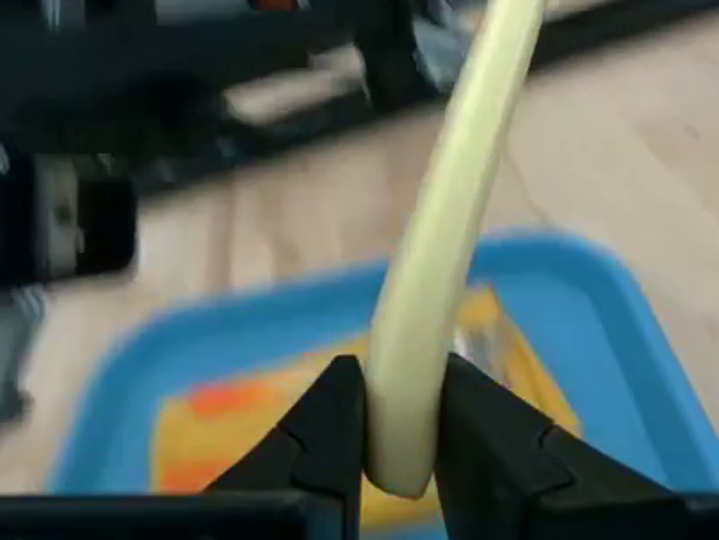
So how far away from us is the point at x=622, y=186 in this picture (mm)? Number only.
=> 408
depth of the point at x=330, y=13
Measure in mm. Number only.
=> 123
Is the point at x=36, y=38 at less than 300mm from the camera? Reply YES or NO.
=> YES
